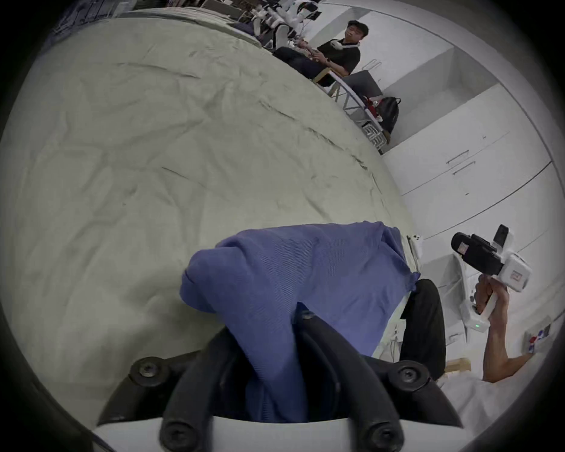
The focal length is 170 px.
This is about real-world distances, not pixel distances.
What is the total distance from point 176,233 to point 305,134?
1.026 feet

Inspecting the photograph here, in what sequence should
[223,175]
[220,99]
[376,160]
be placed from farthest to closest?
[376,160] > [220,99] > [223,175]

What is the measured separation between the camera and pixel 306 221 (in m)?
0.21

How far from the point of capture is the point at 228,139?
0.18 meters

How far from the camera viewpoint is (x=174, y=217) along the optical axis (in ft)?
0.37

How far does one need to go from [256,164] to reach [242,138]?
0.04 m

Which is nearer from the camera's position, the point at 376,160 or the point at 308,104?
the point at 308,104

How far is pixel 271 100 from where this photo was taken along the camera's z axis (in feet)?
0.98

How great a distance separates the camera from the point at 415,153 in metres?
1.19

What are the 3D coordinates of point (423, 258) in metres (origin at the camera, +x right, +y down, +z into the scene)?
(1.229, 0.278, 1.152)

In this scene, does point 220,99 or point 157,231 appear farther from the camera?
point 220,99

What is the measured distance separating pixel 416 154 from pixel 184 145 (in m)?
1.79

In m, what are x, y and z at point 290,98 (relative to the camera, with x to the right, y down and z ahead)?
(0.020, -0.344, 0.380)

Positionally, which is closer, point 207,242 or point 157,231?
point 157,231

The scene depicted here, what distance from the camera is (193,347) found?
0.280 ft

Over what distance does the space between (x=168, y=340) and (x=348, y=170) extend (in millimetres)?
460

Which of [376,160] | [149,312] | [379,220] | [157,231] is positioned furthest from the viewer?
[376,160]

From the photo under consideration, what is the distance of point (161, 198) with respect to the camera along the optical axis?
11.0 cm

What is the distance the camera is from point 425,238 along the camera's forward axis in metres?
1.15

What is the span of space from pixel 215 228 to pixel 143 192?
0.214 feet

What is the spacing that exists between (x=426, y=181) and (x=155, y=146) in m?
1.75

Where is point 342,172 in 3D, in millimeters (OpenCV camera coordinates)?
(136, -122, 365)

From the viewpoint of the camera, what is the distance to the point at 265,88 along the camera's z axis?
317 mm
